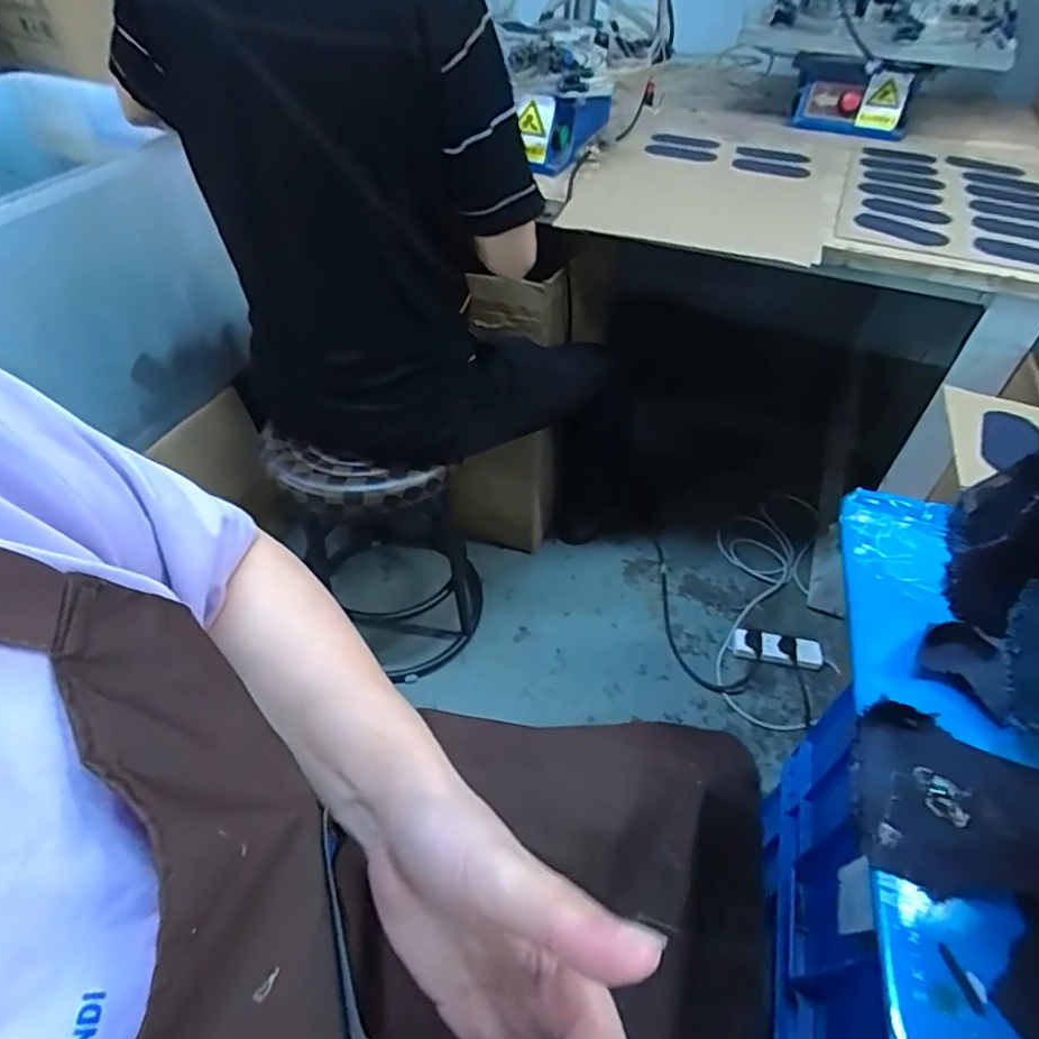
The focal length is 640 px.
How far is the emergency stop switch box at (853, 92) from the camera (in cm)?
135.3
